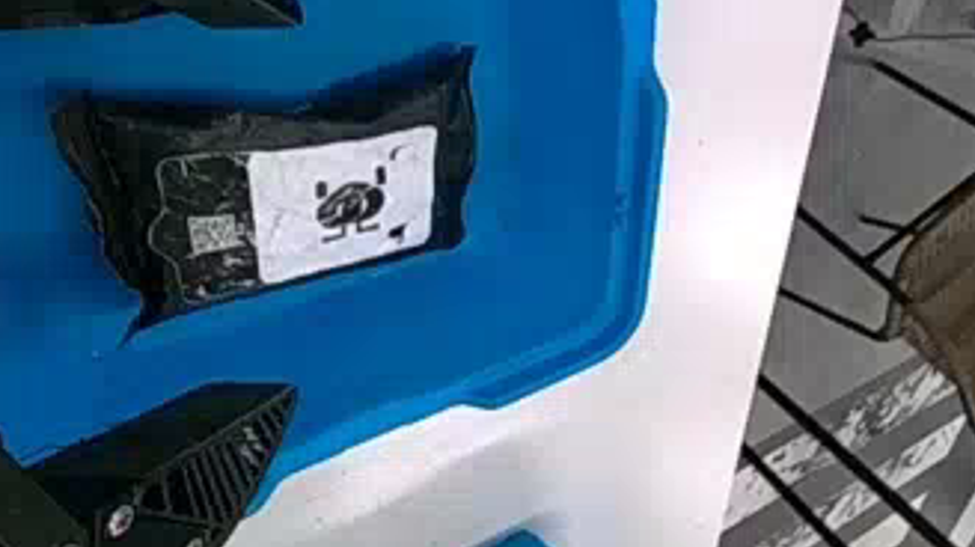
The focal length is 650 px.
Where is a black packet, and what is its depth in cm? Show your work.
Position in the image: (254, 200)
Edges: (93, 216), (470, 165)
Span in pixels = sqrt((470 - 93)^2 + (216 - 165)^2) = 380 px
Actual span: about 12.9 cm
Distance from the camera = focal length * actual span / span in pixels = 650 * 12.9 / 380 = 22.1 cm
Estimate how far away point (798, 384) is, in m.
2.407
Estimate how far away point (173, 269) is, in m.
0.209
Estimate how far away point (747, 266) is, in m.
0.439
